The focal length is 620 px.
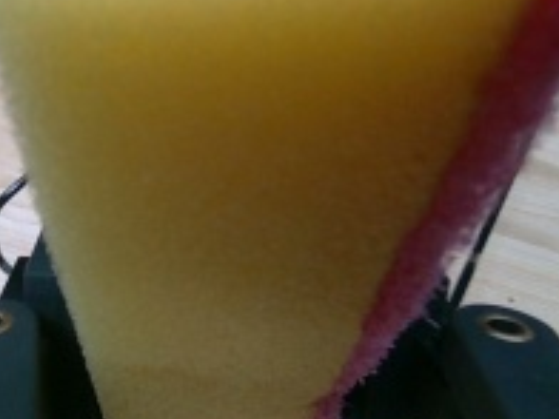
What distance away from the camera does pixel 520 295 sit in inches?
9.82

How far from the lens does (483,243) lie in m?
0.265

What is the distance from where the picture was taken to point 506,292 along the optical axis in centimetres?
25.0

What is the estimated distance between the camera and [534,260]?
26.0 centimetres

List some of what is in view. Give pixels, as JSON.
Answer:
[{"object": "sponge", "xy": [269, 149]}]
